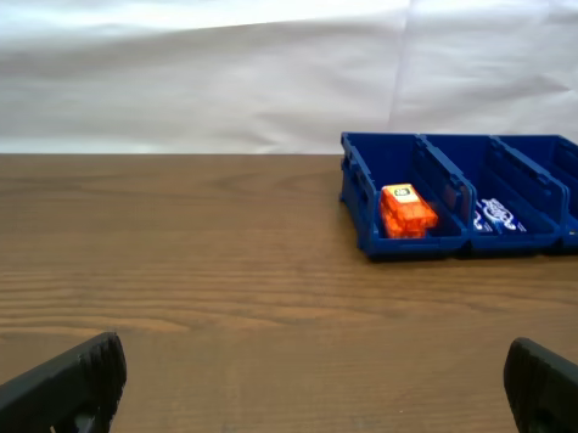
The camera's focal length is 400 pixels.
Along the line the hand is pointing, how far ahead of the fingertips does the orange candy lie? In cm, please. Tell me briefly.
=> 29.1 centimeters along the approach axis.
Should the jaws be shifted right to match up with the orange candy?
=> Yes
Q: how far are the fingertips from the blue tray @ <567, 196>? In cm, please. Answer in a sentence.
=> The gap is 38.6 centimeters.
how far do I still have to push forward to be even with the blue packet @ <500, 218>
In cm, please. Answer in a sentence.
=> That'd be 30.7 centimeters.
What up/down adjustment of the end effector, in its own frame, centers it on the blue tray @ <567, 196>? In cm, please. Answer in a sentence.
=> The gripper's vertical error to the blue tray @ <567, 196>, expressed in its own frame, is 8.0 centimeters down.
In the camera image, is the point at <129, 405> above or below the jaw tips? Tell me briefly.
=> In the camera image, the point at <129, 405> is below the jaw tips.
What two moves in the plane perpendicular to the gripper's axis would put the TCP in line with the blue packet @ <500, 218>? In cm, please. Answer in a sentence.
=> Move the gripper 18.3 centimeters right and 11.2 centimeters down.
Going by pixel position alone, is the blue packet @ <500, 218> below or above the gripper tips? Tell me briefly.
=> The blue packet @ <500, 218> appears above the gripper tips in the 2D image.
